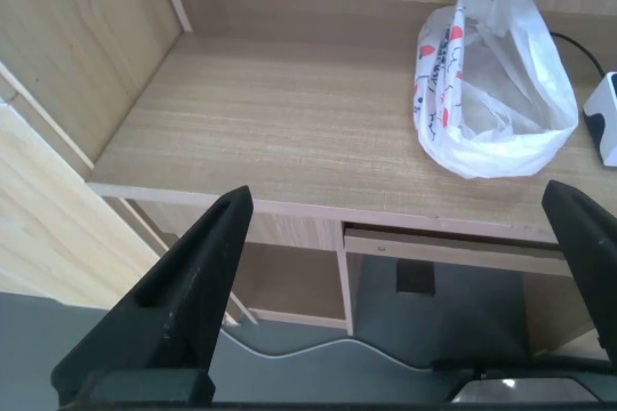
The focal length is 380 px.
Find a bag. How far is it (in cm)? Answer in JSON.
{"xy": [487, 93], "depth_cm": 54.5}
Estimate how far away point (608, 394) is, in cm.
99.2
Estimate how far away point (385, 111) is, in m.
0.534
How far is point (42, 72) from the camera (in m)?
0.400
